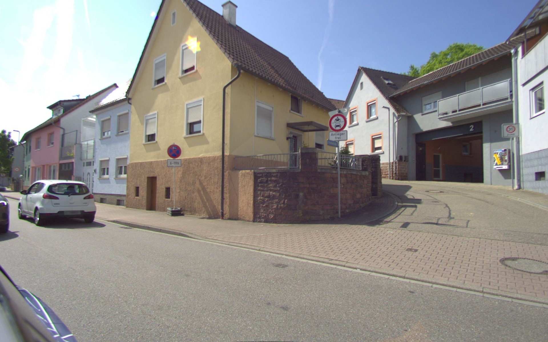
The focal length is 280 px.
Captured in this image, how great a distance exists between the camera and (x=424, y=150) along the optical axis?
20.8 meters

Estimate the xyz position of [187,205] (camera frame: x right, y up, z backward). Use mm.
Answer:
(-3478, -1442, -12015)

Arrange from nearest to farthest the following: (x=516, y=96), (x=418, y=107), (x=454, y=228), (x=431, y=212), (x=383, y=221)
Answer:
(x=454, y=228) < (x=383, y=221) < (x=431, y=212) < (x=516, y=96) < (x=418, y=107)

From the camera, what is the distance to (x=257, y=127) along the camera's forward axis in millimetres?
11756

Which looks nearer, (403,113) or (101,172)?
(101,172)

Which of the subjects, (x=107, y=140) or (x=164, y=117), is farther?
(x=107, y=140)

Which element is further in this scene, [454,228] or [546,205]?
[546,205]

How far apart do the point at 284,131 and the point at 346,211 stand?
214 inches

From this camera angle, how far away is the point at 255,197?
956 centimetres

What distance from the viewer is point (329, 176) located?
885cm

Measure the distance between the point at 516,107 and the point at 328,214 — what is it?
41.9 feet

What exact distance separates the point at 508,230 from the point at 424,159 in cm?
1526

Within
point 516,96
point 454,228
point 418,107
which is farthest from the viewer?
point 418,107

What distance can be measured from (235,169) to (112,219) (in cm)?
525

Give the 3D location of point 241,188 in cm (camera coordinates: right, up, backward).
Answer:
(-101, -63, -1003)

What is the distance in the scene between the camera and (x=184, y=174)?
12.2m

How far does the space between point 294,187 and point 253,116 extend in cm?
403

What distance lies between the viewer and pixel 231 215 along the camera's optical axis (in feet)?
33.9

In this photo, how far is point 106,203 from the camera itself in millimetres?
9565

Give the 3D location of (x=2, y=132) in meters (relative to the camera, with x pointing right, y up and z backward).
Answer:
(-39.07, 5.31, -41.64)

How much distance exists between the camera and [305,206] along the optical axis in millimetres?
8712

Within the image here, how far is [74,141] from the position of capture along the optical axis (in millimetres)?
23663

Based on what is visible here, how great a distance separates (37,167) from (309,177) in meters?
29.6
